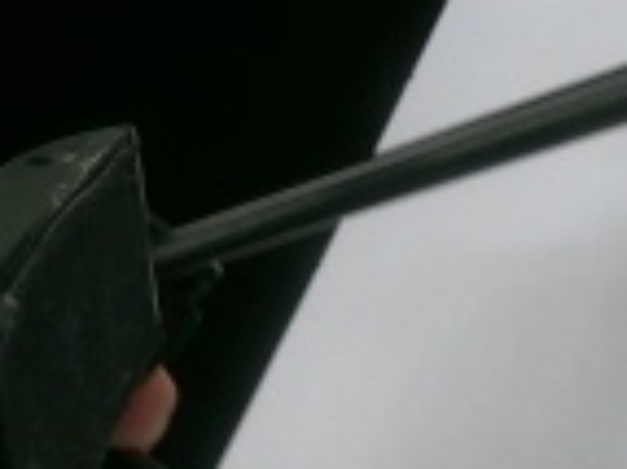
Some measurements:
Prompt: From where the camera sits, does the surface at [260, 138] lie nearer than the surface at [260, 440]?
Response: No

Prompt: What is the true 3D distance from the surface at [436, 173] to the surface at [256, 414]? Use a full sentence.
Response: The surface at [256, 414] lies at a distance from the surface at [436, 173] of about 15.5 inches.

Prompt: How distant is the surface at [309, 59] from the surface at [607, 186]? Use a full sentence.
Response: Between the surface at [607, 186] and the surface at [309, 59], the distance is 35.4 inches.

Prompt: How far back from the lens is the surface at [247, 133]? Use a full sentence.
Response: The depth of the surface at [247, 133] is 45.6 inches.

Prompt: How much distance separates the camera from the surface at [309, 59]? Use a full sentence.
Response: The range from the camera to the surface at [309, 59] is 46.6 inches.

